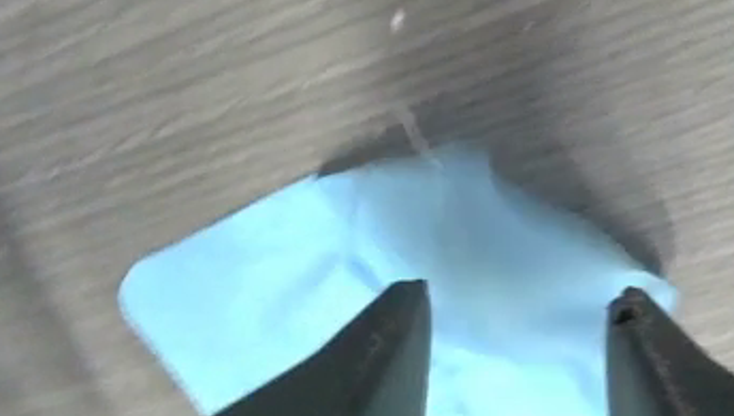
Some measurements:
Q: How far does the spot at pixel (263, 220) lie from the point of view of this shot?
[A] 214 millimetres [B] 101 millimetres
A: A
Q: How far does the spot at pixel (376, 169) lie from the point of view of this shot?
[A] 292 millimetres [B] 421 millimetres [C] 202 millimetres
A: C
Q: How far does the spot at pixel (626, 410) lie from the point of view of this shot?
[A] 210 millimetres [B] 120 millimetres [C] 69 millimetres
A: B
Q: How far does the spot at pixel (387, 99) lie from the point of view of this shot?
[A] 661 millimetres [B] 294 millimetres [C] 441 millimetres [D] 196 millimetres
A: D
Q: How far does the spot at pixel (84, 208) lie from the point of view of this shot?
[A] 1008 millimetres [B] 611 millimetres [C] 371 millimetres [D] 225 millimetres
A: D
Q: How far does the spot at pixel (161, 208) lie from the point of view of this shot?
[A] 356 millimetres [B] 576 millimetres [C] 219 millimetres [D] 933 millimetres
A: C
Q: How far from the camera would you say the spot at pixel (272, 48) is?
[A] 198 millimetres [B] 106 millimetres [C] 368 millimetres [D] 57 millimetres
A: A
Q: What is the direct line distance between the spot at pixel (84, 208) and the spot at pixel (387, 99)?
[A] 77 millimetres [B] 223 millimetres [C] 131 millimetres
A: A
